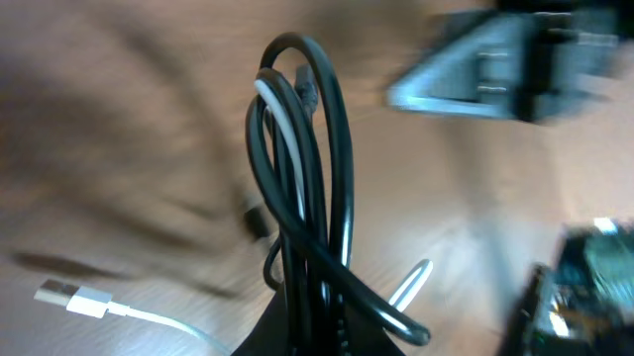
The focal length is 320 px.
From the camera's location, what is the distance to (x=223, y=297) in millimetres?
200

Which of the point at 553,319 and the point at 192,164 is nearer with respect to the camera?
the point at 192,164

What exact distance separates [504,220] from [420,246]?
0.283 m

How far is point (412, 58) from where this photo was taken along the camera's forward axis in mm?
424

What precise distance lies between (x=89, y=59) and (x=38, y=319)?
13.1cm

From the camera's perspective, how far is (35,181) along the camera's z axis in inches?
5.86

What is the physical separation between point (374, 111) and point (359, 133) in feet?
0.138

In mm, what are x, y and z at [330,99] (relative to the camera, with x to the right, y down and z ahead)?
(3, -21, 85)

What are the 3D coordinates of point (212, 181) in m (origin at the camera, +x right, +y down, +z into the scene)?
(-0.069, 0.002, 0.208)

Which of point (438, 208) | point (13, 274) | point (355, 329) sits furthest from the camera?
point (438, 208)

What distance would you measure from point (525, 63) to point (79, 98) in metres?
0.254

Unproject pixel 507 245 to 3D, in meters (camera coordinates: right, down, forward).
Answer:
(0.320, 0.115, 0.543)

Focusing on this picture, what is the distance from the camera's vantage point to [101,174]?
16.7cm

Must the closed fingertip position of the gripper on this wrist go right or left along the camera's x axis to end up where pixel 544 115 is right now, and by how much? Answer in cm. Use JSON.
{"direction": "right", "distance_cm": 13.6}

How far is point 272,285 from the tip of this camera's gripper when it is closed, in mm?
137

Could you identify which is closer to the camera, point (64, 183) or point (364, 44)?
point (64, 183)

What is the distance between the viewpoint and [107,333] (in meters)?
0.157

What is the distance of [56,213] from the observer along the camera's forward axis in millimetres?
152

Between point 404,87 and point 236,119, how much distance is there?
0.116 m

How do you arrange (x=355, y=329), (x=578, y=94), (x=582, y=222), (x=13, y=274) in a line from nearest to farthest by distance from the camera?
(x=355, y=329)
(x=13, y=274)
(x=578, y=94)
(x=582, y=222)

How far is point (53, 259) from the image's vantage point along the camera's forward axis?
0.149 metres

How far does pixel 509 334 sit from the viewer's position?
485 mm

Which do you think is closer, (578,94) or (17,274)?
(17,274)

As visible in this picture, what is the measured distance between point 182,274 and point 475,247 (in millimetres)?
406

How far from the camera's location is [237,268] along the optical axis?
209 millimetres

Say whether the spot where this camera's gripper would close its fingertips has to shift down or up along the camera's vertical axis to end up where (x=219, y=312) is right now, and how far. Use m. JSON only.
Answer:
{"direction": "down", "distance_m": 0.049}

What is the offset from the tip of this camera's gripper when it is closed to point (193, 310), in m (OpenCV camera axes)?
(-0.072, 0.043, 0.091)
